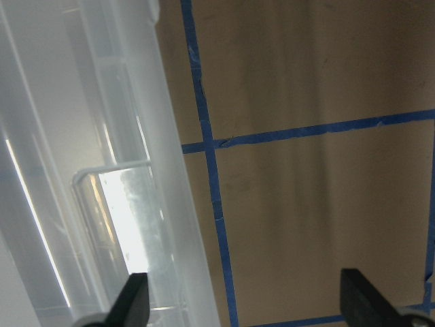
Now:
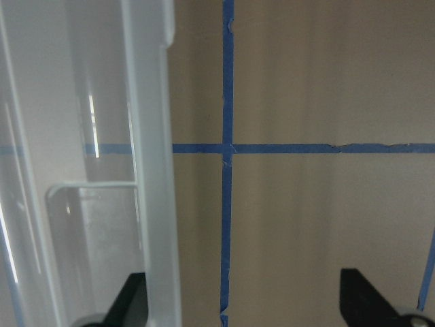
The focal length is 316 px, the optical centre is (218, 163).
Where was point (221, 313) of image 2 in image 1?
[425, 280]
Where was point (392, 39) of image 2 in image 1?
out of view
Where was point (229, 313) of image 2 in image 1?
[433, 279]
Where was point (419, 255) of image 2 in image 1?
out of view
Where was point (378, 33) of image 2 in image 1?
out of view
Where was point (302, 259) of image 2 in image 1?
out of view
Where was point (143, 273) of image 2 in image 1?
on the gripper
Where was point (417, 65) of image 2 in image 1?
out of view
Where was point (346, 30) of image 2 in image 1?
out of view
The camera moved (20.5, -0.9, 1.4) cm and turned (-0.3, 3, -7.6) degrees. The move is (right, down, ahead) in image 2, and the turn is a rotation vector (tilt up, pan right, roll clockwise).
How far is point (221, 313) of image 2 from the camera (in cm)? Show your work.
Match in image 1: (425, 280)
Lens distortion: small
Corrected for the turn = (425, 280) rotated by (0.3, -3, 7.6) degrees = (385, 299)
Parallax in x = 385 - 221 = 164 px
Pixels from centre = 385 - 218 = 167 px
Depth = (focal length · move right - pixels from centre · move ahead) / parallax = (316 · 20.5 - 167 · 1.4) / 164 = (6478 - 233.8) / 164 = 6244.2 / 164 = 38.1 cm
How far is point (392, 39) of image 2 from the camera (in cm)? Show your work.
Match in image 1: out of view, so can't triangulate
Estimated depth ≈ 29.2 cm
